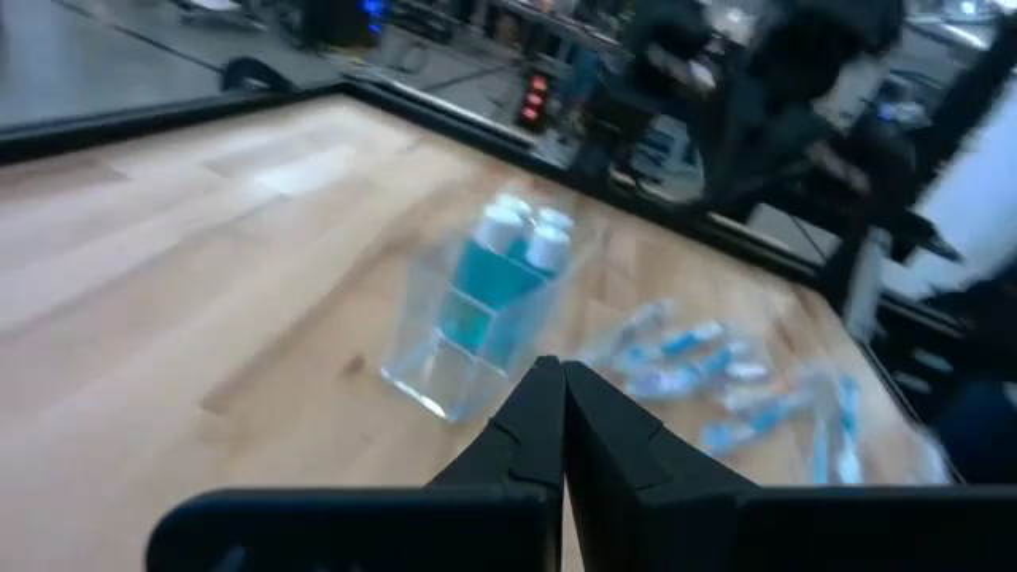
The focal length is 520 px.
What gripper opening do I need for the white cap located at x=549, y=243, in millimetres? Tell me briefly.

The physical width of the white cap located at x=549, y=243 comes out to 23 millimetres.

